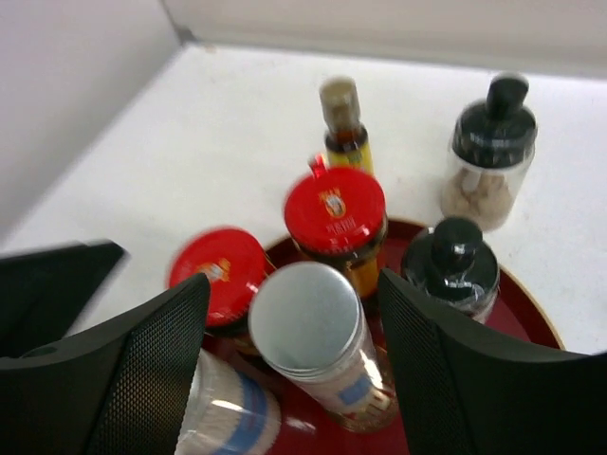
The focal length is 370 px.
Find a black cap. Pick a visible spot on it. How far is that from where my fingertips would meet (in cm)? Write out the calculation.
Where the fingertips would meet: pixel (292, 279), depth ~ 14.9 cm
Black cap: pixel (496, 128), depth ~ 27.3 cm
Ahead = object depth - fingertip depth = 27.3 - 14.9 = 12.4 cm
Right of the fingertips ~ 14.6 cm
Down from the fingertips ~ -9.5 cm
Total distance = sqrt(ahead**2 + right**2 + down**2) = sqrt(12.4**2 + 14.6**2 + (-9.5)**2) = 21.4 cm
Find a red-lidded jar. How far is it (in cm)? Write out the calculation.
Location: (229, 255)
Edge pixels: (210, 333), (230, 227)
Span in the image = sqrt((230 - 210)**2 + (333 - 227)**2) = 108 px
True span ~ 6.8 cm
Depth = focal length * true span / span in the image = 370 * 6.8 / 108 = 23.3 cm
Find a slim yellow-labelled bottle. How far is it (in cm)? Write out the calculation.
Location: (346, 139)
Edge pixels: (328, 130), (362, 125)
Span in the image = sqrt((362 - 328)**2 + (130 - 125)**2) = 34 px
True span ~ 2.8 cm
Depth = focal length * true span / span in the image = 370 * 2.8 / 34 = 30.5 cm
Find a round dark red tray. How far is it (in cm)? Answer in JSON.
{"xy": [308, 431], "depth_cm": 29.5}
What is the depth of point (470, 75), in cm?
47.1
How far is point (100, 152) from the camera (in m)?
0.559
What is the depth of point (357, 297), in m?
0.189
